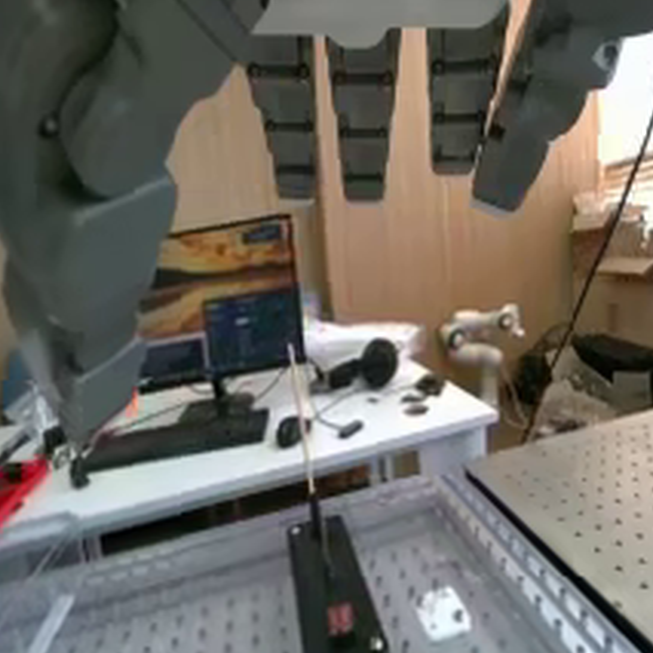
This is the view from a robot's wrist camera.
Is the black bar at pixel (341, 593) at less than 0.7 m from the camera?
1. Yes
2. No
1
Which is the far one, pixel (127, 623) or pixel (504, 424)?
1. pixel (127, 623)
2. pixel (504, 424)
2
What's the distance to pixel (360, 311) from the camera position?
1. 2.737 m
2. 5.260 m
1
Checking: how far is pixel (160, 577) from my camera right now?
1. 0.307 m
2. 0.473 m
2
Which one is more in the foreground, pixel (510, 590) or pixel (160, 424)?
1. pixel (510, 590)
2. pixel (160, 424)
1
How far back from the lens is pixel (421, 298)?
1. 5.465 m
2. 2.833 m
2
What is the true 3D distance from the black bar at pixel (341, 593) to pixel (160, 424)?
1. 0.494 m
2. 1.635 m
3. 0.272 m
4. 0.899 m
4
